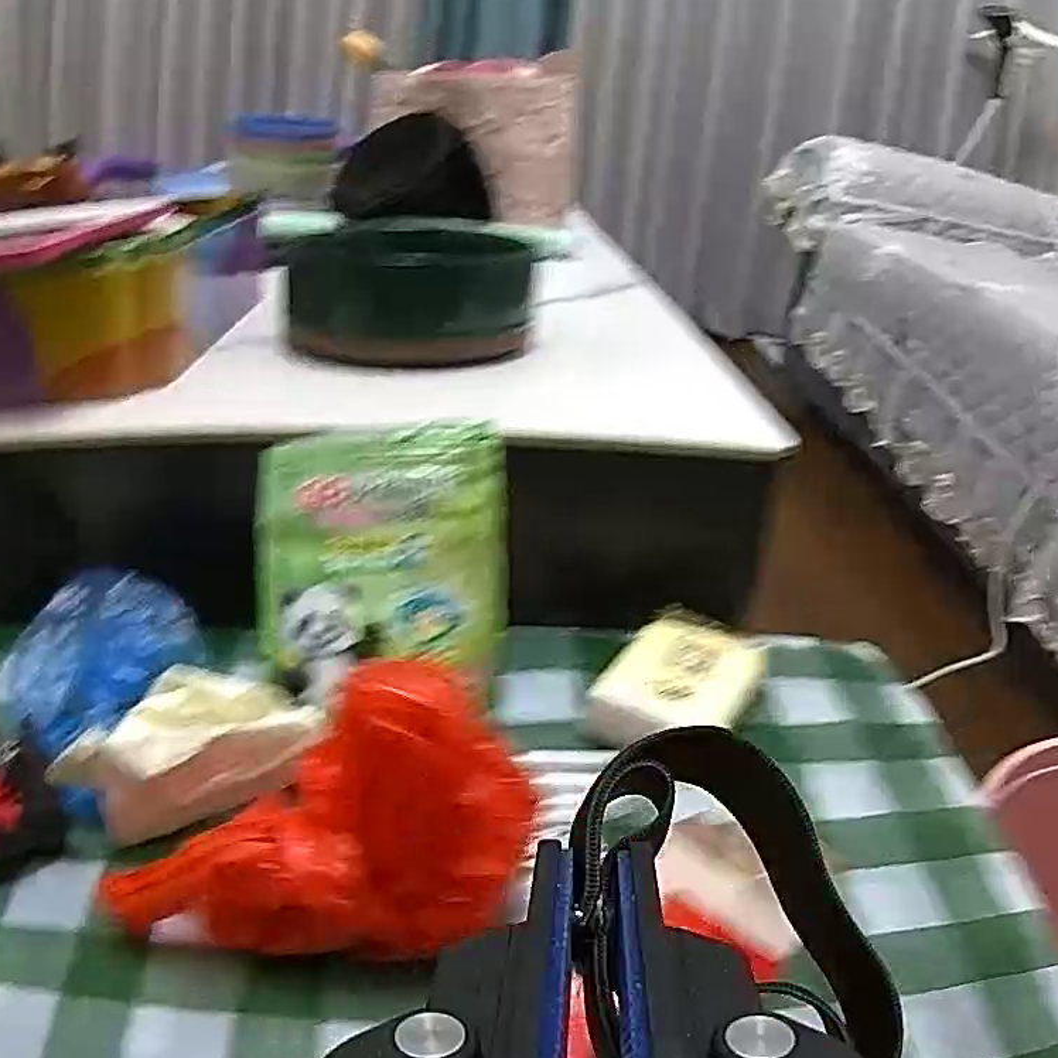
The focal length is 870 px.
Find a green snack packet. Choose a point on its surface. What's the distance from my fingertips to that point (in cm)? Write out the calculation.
Where the fingertips would meet: at (596, 876), depth ≈ 13.1 cm
Green snack packet: at (381, 535), depth ≈ 33.9 cm
Forward = object depth - fingertip depth = 33.9 - 13.1 = 20.8 cm
Right of the fingertips ≈ -8.6 cm
Down from the fingertips ≈ -8.0 cm
Straight-line distance = √(forward² + right² + down²) = √(20.8² + (-8.6)² + (-8.0)²) = 23.9 cm
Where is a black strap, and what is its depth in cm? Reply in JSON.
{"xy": [726, 764], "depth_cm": 12.5}
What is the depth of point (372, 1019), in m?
0.235
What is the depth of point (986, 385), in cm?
102.3
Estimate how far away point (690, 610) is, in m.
0.415
